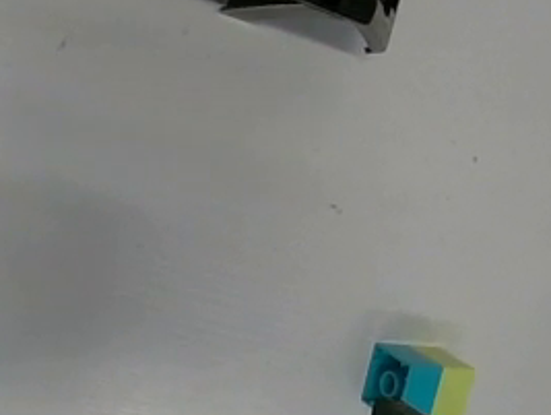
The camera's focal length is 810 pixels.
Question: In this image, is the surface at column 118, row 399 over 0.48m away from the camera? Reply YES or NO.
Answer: NO

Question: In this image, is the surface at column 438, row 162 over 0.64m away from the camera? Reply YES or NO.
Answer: NO

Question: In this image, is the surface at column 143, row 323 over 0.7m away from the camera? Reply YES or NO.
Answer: NO

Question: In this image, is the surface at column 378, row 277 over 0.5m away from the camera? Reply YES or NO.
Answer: NO

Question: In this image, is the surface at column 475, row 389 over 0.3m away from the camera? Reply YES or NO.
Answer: YES

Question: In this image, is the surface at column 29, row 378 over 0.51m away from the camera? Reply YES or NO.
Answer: NO

